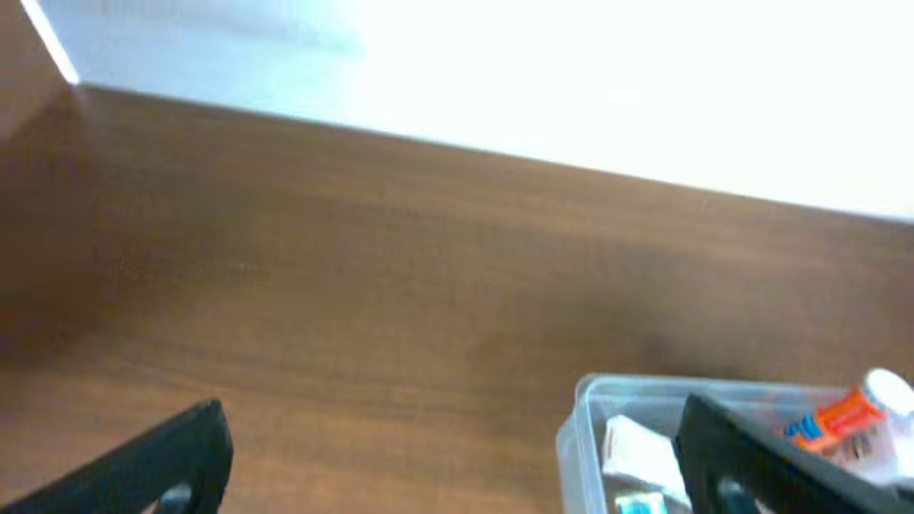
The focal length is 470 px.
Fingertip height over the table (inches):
13.3
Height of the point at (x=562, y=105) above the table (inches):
3.7
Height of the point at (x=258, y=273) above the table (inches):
0.0
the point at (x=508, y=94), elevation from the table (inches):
3.8
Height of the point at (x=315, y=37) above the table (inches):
5.1
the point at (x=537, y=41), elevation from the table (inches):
6.8
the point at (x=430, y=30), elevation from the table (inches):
6.4
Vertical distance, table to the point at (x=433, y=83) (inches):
3.6
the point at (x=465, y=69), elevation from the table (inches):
4.7
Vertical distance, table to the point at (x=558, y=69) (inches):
5.6
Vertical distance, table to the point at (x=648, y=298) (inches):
0.0
